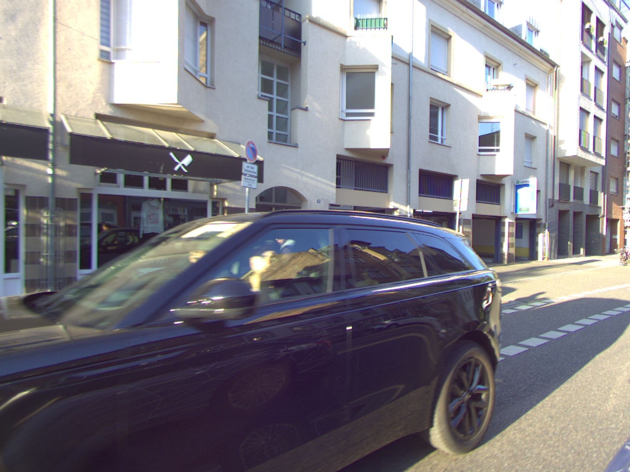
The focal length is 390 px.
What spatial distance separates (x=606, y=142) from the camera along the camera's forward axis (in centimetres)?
2392

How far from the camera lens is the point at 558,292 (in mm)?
10246

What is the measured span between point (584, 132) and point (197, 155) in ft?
75.4

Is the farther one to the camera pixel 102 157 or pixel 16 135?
pixel 102 157

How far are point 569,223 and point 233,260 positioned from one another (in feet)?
85.4

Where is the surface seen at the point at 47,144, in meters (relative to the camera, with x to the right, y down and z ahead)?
(-4.38, -1.45, 6.69)

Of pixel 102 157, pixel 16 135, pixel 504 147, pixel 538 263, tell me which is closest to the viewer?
pixel 16 135

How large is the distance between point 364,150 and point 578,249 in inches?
799

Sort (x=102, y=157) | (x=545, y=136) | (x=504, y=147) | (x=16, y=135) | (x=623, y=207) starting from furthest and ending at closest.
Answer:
(x=623, y=207), (x=545, y=136), (x=504, y=147), (x=102, y=157), (x=16, y=135)

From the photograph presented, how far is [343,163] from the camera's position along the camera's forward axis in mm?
13175

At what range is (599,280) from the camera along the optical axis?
41.5 feet

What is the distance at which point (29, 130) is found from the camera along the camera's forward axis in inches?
258

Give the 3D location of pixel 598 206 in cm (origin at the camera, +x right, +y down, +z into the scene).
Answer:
(1940, -194, 2608)

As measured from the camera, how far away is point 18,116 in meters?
7.48

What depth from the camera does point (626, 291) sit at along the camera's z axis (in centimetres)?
1026

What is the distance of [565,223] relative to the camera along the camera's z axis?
78.0ft

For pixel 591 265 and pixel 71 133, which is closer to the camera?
pixel 71 133

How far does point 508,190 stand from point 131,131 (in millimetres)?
16595

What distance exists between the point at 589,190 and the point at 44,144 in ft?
94.2

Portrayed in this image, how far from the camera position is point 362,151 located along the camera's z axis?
1275 cm

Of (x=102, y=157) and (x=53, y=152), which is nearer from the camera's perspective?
(x=102, y=157)

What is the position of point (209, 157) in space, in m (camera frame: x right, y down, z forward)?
(-2.21, -1.58, 8.35)

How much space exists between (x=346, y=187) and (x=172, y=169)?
6025mm
